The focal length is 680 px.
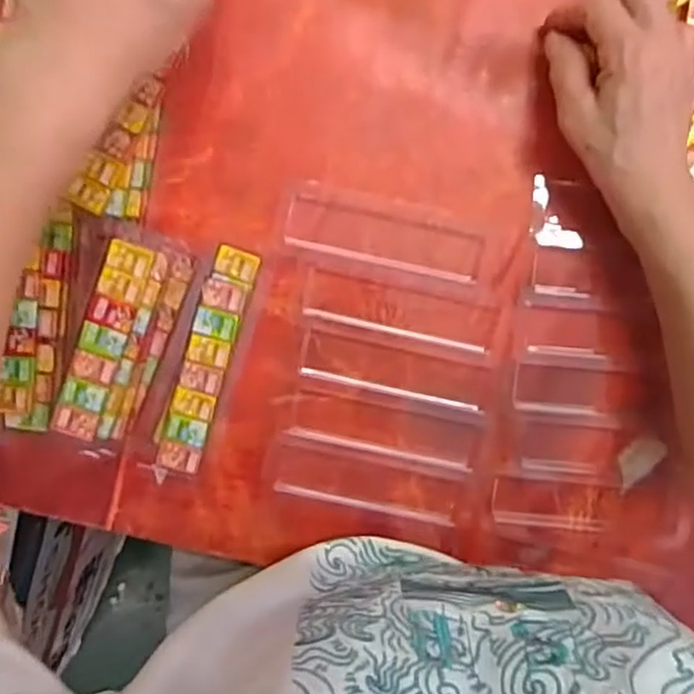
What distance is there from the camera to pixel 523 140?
43.2cm

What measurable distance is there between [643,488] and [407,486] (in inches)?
6.32

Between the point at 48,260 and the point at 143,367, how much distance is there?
0.084 metres

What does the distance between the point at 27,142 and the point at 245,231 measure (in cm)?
16.4

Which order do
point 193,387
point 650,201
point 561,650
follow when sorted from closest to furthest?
point 561,650 < point 650,201 < point 193,387

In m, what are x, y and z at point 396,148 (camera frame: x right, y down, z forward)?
(0.031, -0.124, 0.427)

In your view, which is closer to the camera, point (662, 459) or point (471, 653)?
point (471, 653)

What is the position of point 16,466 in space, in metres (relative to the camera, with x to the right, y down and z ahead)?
(-0.213, 0.077, 0.439)

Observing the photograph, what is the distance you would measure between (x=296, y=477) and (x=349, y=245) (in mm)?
155

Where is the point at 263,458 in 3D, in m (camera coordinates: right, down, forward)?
(-0.055, 0.073, 0.445)

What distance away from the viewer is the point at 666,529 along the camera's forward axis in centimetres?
46.6

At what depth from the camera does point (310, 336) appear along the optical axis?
1.428ft

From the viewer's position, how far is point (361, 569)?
0.416 metres

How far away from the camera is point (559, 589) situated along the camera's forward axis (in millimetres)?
356

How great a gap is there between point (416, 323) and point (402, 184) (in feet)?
0.291

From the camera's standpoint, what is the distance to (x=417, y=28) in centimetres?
41.8

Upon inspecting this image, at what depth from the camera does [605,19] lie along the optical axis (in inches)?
14.40

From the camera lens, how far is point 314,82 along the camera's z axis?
418mm

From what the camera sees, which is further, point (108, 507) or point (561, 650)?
point (108, 507)

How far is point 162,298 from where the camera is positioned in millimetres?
421

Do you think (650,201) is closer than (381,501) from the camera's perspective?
Yes

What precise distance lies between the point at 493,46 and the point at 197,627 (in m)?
0.369

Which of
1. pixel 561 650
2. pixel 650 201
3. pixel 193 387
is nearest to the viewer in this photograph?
pixel 561 650
